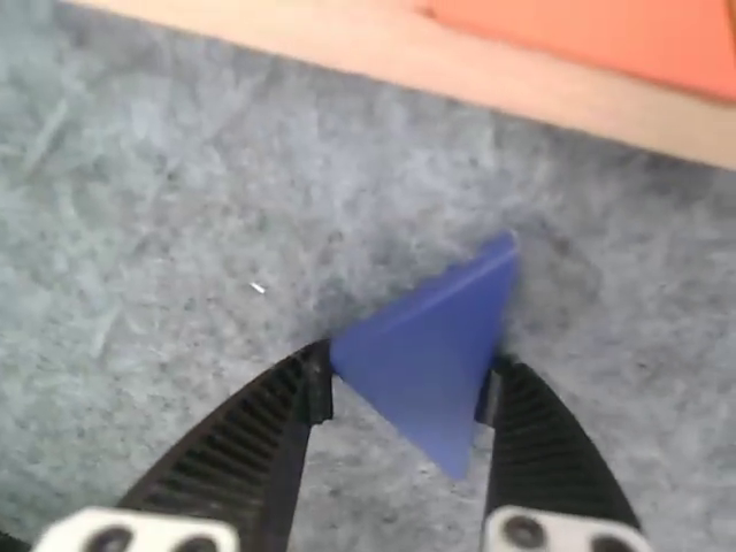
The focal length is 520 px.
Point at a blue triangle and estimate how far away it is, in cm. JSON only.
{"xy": [431, 344], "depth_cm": 10.8}
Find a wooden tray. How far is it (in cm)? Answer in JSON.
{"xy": [346, 53], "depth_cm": 7.7}
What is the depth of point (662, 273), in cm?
10.5
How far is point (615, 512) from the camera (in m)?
0.078
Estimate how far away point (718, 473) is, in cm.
13.5
